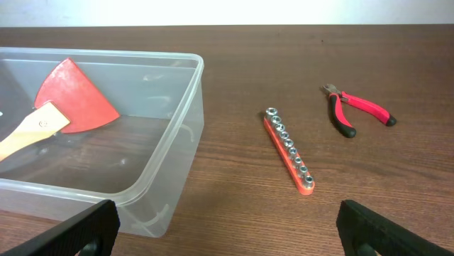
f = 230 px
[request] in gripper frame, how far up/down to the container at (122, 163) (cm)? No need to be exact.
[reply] down by 9 cm
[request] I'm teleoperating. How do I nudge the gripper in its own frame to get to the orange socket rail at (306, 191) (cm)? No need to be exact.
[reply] right by 8 cm, down by 9 cm and forward by 12 cm
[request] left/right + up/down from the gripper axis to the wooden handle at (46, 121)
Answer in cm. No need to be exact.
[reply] left by 23 cm and down by 4 cm
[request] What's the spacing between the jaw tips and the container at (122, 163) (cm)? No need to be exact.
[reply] around 23 cm
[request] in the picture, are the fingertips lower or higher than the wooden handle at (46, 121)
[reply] lower
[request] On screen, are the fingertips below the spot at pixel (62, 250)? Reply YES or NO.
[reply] NO
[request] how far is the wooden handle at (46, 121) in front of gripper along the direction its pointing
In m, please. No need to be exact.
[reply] around 0.19 m
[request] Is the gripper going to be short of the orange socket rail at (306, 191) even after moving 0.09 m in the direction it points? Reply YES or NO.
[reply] YES
